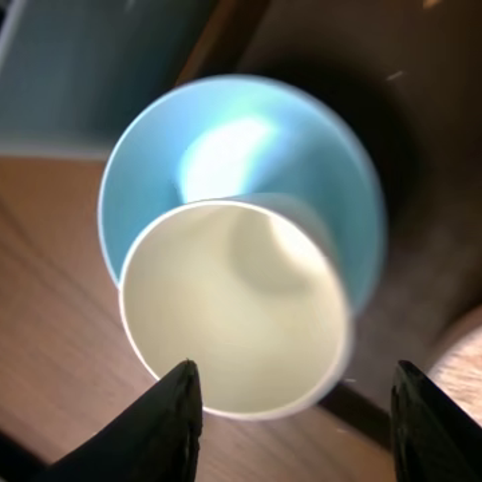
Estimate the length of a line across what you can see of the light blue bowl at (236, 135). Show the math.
True span ≈ 11.4 cm
Opposite edges: (105, 169), (382, 204)
Span in the image = sqrt((382 - 105)^2 + (204 - 169)^2) = 279 px
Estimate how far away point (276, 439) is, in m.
0.252
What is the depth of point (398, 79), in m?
0.197
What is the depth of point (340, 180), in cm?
19.2
